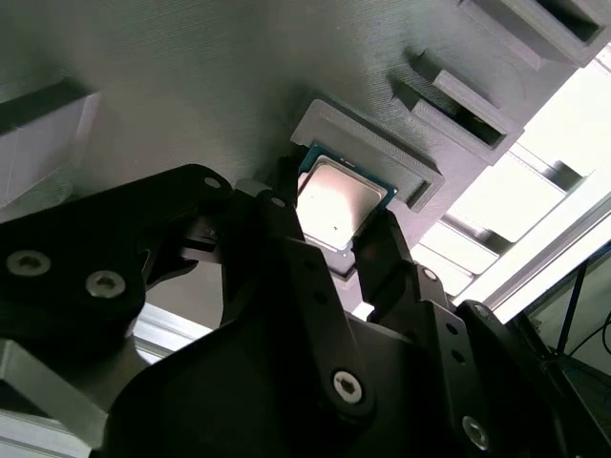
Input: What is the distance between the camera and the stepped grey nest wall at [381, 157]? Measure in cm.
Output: 13.9
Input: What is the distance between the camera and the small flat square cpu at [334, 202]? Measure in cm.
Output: 14.5
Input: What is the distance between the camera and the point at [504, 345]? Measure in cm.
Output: 9.9
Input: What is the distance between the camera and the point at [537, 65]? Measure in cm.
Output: 12.9
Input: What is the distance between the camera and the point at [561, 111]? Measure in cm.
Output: 14.5
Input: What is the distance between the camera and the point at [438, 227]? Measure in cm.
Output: 17.4
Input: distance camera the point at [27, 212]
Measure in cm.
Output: 16.7
